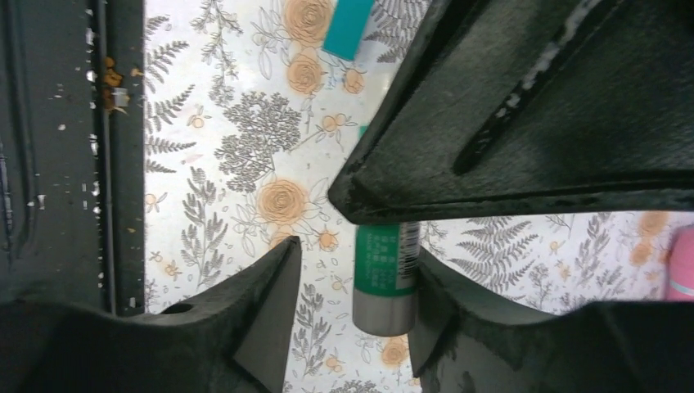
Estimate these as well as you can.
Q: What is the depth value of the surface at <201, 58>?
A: The depth of the surface at <201, 58> is 0.259 meters.
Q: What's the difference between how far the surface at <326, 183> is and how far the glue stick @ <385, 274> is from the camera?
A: The surface at <326, 183> sits deeper in the scene than the glue stick @ <385, 274>, by 0.209 meters.
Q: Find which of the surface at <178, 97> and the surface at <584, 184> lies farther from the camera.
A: In this photo, of the surface at <178, 97> and the surface at <584, 184>, the more distant one is the surface at <178, 97>.
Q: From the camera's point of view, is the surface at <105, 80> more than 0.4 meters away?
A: No
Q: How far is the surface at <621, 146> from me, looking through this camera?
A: The surface at <621, 146> appears at a camera distance of 0.062 meters.
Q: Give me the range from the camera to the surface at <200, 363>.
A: The surface at <200, 363> sits 0.056 meters from the camera.
